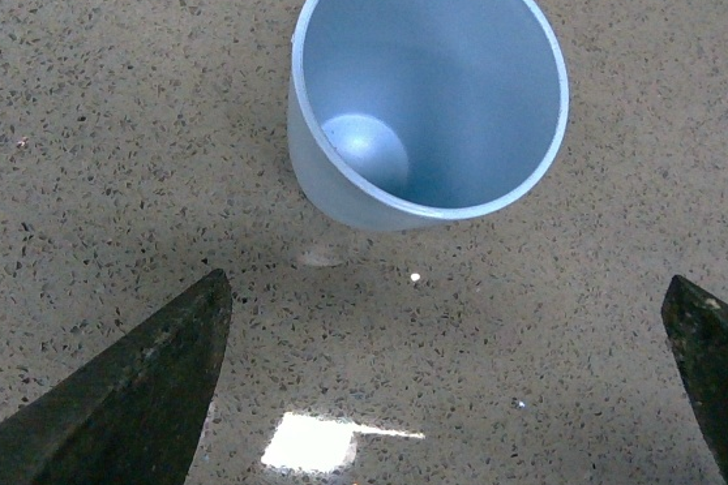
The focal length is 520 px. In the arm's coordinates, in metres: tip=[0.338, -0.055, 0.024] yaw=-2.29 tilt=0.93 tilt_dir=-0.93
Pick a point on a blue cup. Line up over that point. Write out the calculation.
Blue cup: pixel (429, 94)
Going straight down, the gripper lands at: (330, 347)
Offset right in the image: about 0.024 m
Offset up in the image: about 0.094 m
Image right, in the arm's axes = (cos(yaw), sin(yaw)) = (cos(-2.29), sin(-2.29)) = (-0.659, -0.752)
Image up, in the arm's axes = (-sin(yaw), cos(yaw)) = (0.752, -0.659)
Move = offset right * image right + offset up * image up = 0.024 * (-0.659, -0.752) + 0.094 * (0.752, -0.659) = (0.055, -0.080) m
Target = tip + move = (0.338, -0.055) + (0.055, -0.080) = (0.393, -0.135) m
Distance to move = sqrt(0.055^2 + (-0.080)^2) = 0.097 m
Lined up before the move (within 0.02 m)? 0.097 >= 0.02, so no
